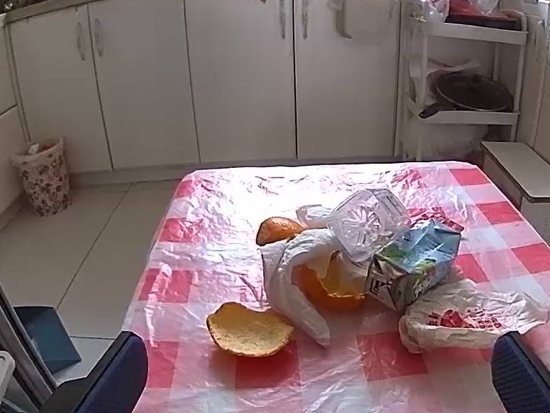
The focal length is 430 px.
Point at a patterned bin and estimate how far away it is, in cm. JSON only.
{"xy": [42, 176], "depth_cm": 133.3}
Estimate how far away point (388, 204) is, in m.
0.450
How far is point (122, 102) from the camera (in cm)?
142.5
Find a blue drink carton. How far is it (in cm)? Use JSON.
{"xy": [413, 267], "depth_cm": 39.7}
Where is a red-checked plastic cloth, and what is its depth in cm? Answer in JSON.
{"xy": [355, 402], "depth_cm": 32.0}
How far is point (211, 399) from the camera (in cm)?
31.9
